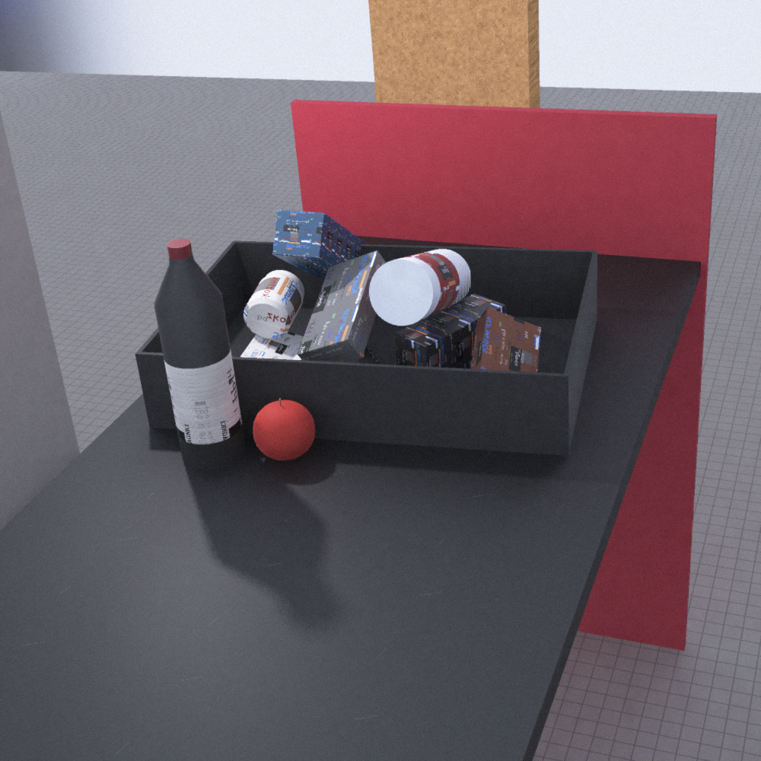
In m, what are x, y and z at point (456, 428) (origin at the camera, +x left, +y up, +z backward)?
(-0.101, -0.065, -1.634)

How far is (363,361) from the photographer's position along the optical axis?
1878 millimetres

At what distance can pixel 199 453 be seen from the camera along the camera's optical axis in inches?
64.58

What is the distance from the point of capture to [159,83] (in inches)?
266.58

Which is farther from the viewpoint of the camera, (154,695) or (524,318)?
(524,318)

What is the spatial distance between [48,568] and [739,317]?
110.62 inches

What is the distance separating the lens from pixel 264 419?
5.314ft

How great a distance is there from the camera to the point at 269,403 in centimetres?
165.2

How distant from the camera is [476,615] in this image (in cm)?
134.9

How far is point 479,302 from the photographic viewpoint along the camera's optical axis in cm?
182.0

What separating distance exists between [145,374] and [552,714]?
1.168m

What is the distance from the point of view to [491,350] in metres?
1.678

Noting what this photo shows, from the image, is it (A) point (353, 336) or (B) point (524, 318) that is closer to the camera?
(A) point (353, 336)

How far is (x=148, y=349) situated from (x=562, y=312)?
2.166 feet

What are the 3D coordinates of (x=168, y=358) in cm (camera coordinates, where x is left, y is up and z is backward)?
(27.5, 2.8, -158.4)

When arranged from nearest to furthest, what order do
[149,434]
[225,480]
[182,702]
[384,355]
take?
1. [182,702]
2. [225,480]
3. [149,434]
4. [384,355]

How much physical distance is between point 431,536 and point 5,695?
516mm
